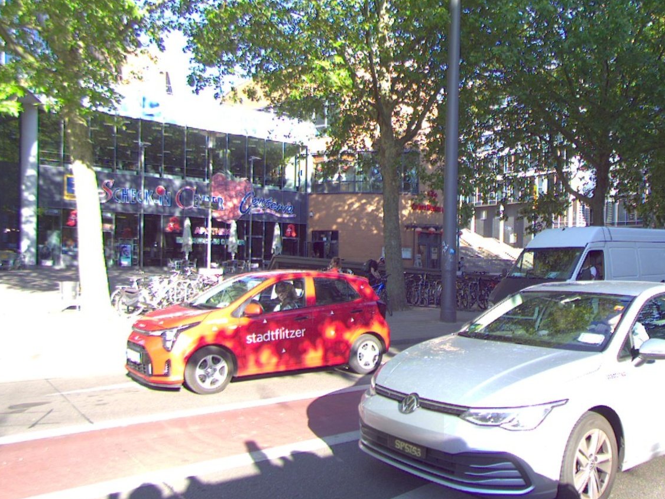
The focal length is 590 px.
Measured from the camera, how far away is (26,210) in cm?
3621

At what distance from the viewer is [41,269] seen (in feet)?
114

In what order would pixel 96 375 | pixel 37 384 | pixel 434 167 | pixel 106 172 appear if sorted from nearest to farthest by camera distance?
1. pixel 37 384
2. pixel 96 375
3. pixel 434 167
4. pixel 106 172

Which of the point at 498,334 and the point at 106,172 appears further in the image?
the point at 106,172

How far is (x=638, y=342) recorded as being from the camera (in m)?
4.39

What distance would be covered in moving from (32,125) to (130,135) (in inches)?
424

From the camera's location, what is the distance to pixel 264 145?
45129 mm

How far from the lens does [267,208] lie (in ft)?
149

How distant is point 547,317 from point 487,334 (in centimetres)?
139

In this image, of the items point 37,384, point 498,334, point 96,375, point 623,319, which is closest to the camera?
point 623,319

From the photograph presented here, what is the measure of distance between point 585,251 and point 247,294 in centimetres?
722

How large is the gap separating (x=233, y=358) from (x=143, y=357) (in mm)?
1041

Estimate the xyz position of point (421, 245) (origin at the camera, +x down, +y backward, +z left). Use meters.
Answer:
(-0.34, -50.18, -7.77)

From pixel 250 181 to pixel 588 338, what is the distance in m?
49.6

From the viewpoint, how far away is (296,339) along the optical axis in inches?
312

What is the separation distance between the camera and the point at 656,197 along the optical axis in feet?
119

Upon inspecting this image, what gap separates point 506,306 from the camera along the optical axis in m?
5.25

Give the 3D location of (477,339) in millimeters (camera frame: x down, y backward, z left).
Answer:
(674, -4450, -1132)

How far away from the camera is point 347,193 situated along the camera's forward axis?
45534mm

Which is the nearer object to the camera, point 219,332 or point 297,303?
point 219,332

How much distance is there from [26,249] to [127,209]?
21.2ft

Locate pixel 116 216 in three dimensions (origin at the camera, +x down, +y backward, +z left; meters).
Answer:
(-2.41, -46.80, 16.25)

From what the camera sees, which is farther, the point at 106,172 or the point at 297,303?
the point at 106,172
